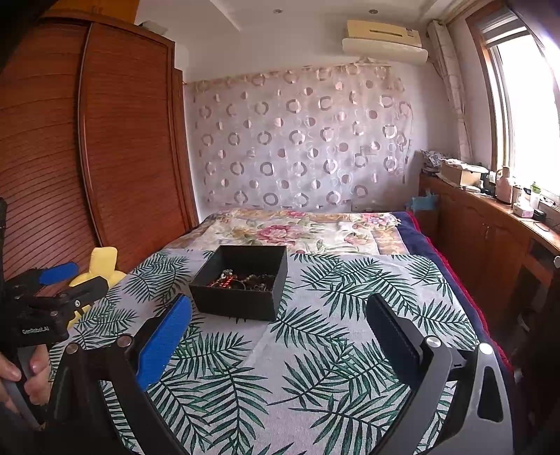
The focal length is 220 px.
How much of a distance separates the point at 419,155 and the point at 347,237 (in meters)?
1.456

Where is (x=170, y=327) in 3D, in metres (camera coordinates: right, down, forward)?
(-0.049, 0.042, 0.083)

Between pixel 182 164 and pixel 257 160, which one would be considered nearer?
pixel 182 164

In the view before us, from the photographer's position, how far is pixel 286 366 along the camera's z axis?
8.61 inches

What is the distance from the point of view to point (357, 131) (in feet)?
5.876

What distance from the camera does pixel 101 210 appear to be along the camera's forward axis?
2.373 feet

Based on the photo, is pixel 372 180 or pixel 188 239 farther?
pixel 372 180

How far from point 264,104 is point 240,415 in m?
2.250

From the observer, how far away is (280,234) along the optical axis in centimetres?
124.7

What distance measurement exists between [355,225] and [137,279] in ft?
3.931

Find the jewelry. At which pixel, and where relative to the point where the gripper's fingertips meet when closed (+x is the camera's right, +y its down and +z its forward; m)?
(242, 280), offset (-0.066, 0.041, 0.238)

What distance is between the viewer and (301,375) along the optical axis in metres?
0.205

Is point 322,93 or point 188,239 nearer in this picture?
point 188,239

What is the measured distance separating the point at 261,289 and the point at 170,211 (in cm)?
118.0

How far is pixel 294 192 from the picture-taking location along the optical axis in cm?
217.2

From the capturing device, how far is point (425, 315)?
0.821 feet

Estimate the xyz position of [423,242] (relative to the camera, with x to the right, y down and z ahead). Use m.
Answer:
(0.779, 0.035, 0.977)

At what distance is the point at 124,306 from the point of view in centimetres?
31.8
